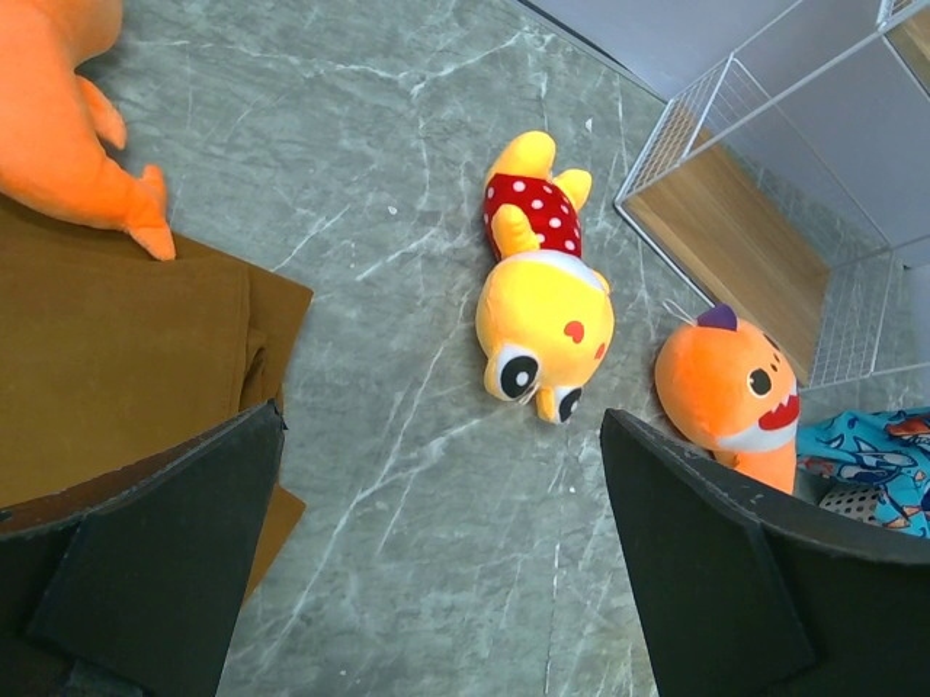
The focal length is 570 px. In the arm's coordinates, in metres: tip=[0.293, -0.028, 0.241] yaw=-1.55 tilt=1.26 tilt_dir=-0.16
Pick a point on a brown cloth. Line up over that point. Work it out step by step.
Brown cloth: pixel (131, 352)
Where the gripper would land: (266, 488)
Offset right in the image ≈ -0.080 m
Offset up in the image ≈ 0.051 m
Image right, in the arm's axes = (cos(yaw), sin(yaw)) = (cos(-1.55), sin(-1.55)) = (0.021, -1.000)
Image up, in the arm's axes = (-sin(yaw), cos(yaw)) = (1.000, 0.021)
Move = offset right × image right + offset up × image up = -0.080 × (0.021, -1.000) + 0.051 × (1.000, 0.021) = (0.049, 0.081) m
Goal = tip + move = (0.293, -0.028) + (0.049, 0.081) = (0.342, 0.053) m
Length of the move = √(0.049² + 0.081²) = 0.095 m
Lined up already (within 0.02 m)? 0.095 ≥ 0.02, so no
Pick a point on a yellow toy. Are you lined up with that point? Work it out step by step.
Yellow toy: pixel (544, 323)
Where the gripper would land: (266, 488)
Offset right in the image ≈ 0.144 m
Offset up in the image ≈ 0.106 m
Image right, in the arm's axes = (cos(yaw), sin(yaw)) = (cos(-1.55), sin(-1.55)) = (0.021, -1.000)
Image up, in the arm's axes = (-sin(yaw), cos(yaw)) = (1.000, 0.021)
Move = offset right × image right + offset up × image up = 0.144 × (0.021, -1.000) + 0.106 × (1.000, 0.021) = (0.109, -0.142) m
Goal = tip + move = (0.293, -0.028) + (0.109, -0.142) = (0.402, -0.170) m
Length of the move = √(0.109² + (-0.142)²) = 0.179 m
Lined up (within 0.02 m)? 0.179 ≥ 0.02, so no
